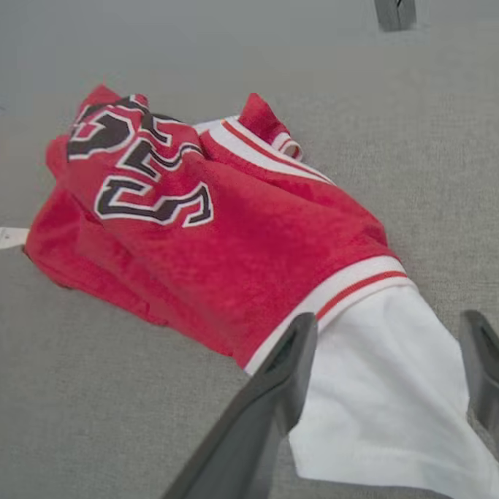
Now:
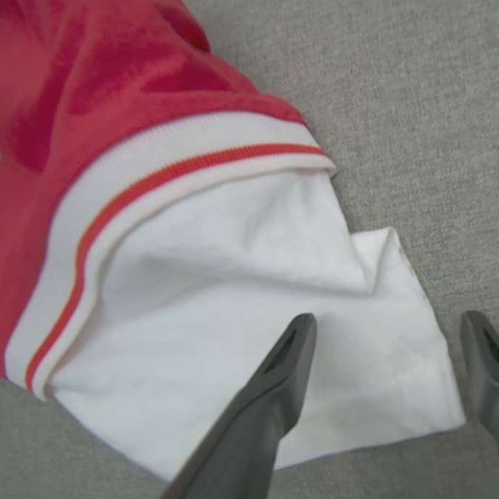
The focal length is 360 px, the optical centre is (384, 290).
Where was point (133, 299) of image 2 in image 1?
hidden
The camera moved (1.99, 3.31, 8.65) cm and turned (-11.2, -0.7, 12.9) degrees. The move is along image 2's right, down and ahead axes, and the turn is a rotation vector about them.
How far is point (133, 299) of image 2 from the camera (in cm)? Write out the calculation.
Match in image 1: hidden, so can't triangulate
Estimated depth ≈ 10.4 cm
